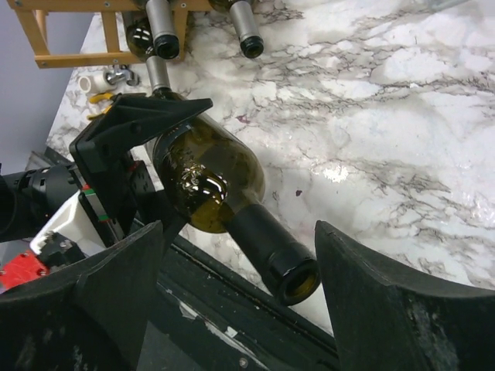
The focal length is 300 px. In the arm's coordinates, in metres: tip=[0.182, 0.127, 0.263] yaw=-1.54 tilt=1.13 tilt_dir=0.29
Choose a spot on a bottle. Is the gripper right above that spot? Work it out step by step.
Bottle: pixel (255, 45)
Spot straight below the gripper: (260, 229)
Error right in the image ≈ -0.074 m
Error up in the image ≈ 0.235 m
Image right, in the arm's axes = (cos(yaw), sin(yaw)) = (cos(-1.54), sin(-1.54)) = (0.031, -1.000)
Image up, in the arm's axes = (-sin(yaw), cos(yaw)) = (1.000, 0.031)
Move = error right × image right + error up × image up = -0.074 × (0.031, -1.000) + 0.235 × (1.000, 0.031) = (0.233, 0.081) m
Target = tip + move = (0.182, 0.127) + (0.233, 0.081) = (0.415, 0.208) m
Distance to move = √(0.233² + 0.081²) = 0.247 m
Lined up (within 0.02 m)? 0.247 ≥ 0.02, so no
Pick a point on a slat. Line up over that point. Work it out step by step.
Slat: pixel (109, 18)
Spot straight below the gripper: (260, 229)
Error right in the image ≈ -0.280 m
Error up in the image ≈ 0.320 m
Image right, in the arm's axes = (cos(yaw), sin(yaw)) = (cos(-1.54), sin(-1.54)) = (0.031, -1.000)
Image up, in the arm's axes = (-sin(yaw), cos(yaw)) = (1.000, 0.031)
Move = error right × image right + error up × image up = -0.280 × (0.031, -1.000) + 0.320 × (1.000, 0.031) = (0.311, 0.290) m
Target = tip + move = (0.182, 0.127) + (0.311, 0.290) = (0.493, 0.417) m
Distance to move = √(0.311² + 0.290²) = 0.425 m
Lined up before moving (within 0.02 m)? 0.425 ≥ 0.02, so no
